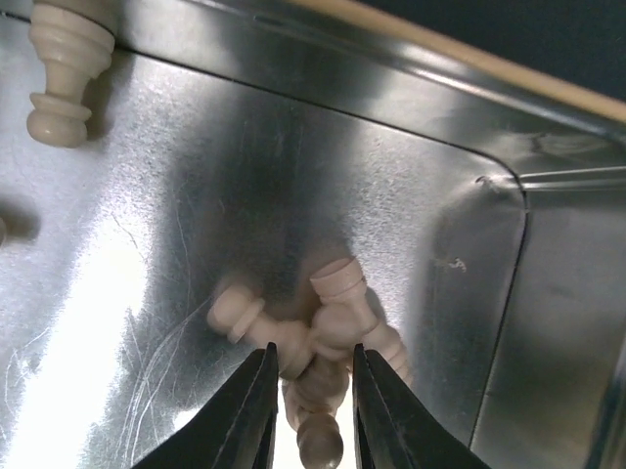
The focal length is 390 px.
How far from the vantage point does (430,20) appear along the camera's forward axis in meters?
0.113

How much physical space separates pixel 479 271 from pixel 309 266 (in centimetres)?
5.5

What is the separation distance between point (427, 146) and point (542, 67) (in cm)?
4.9

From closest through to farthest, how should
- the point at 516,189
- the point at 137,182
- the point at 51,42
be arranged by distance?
the point at 51,42 → the point at 137,182 → the point at 516,189

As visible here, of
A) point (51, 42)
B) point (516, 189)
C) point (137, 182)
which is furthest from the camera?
point (516, 189)

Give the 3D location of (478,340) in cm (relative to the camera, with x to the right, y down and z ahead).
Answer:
(5.3, 3.3, 12.3)

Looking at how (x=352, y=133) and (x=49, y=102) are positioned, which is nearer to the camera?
(x=49, y=102)

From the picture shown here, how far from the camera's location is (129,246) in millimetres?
100

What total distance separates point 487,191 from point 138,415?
4.74 inches

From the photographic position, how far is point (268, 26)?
65 mm

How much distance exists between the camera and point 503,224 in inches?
4.74

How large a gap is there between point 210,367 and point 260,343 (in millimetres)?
17

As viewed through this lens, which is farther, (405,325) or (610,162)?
(405,325)

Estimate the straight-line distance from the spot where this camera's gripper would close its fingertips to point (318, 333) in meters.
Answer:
0.011

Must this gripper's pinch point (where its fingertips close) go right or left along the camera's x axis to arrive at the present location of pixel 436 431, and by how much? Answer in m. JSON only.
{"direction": "right", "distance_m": 0.017}

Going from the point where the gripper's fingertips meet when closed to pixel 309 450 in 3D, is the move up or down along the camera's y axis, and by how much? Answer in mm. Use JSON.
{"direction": "down", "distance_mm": 17}

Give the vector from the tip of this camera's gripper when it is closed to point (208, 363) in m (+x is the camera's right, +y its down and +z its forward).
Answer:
(-0.030, 0.002, 0.011)

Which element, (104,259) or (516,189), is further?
(516,189)

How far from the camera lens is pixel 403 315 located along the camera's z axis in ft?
0.382

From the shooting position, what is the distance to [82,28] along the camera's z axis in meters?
0.079

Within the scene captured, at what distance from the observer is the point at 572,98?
0.063 metres

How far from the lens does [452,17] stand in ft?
0.375

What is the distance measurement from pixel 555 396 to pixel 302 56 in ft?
0.347

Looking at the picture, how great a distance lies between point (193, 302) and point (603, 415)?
0.341 feet

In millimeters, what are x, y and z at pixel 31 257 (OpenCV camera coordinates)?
(-71, 5, 95)

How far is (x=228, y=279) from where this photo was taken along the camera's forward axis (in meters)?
0.105

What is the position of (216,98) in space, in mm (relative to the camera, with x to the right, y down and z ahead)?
(-26, -36, 100)
